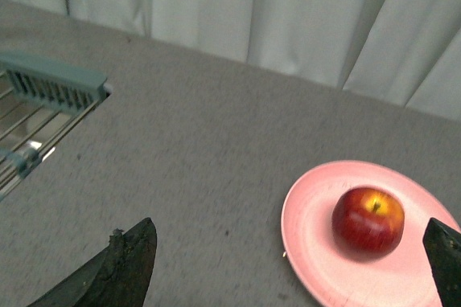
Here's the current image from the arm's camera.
If the hand keeps moving straight where it points, how far until the fingertips are level with the plate @ [384, 296]? Give it in centimetres. A rough figure will do.
Answer:
In the gripper's forward direction, the gap from the tips to the plate @ [384, 296] measures 15 cm.
What's the distance from the claw tips to the apple? Give it in centimetres. A rough figure will do.
Answer:
The apple is located 25 cm from the end effector's fingertips.
Alignment to the plate @ [384, 296], two components please: lateral and vertical. Give it in centimetres. A rough figure will do.
Answer:
To line the gripper up with the plate @ [384, 296], it should move 13 cm to the right and 22 cm down.
